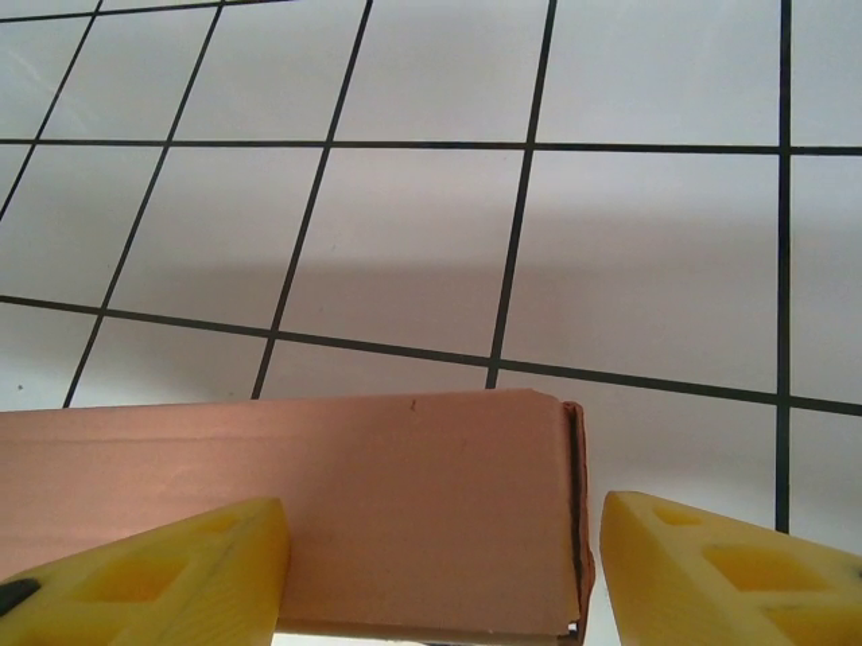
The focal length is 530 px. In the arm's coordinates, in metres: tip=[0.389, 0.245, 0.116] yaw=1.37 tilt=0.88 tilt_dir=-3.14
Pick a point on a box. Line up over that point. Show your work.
Box: pixel (338, 512)
Going straight down, the gripper lands at: (442, 524)
Offset right in the picture: about -0.017 m
Offset up in the picture: about 0.002 m
Picture right, in the arm's axes = (cos(yaw), sin(yaw)) = (cos(1.37), sin(1.37)) = (0.199, 0.980)
Picture up, in the arm's axes = (-sin(yaw), cos(yaw)) = (-0.980, 0.199)
Move = offset right * picture right + offset up * picture up = -0.017 * (0.199, 0.980) + 0.002 * (-0.980, 0.199) = (-0.005, -0.016) m
Goal = tip + move = (0.389, 0.245) + (-0.005, -0.016) = (0.384, 0.229) m
Distance to move = sqrt((-0.005)^2 + (-0.016)^2) = 0.017 m
Already lined up (within 0.02 m)? 0.017 < 0.02, so yes
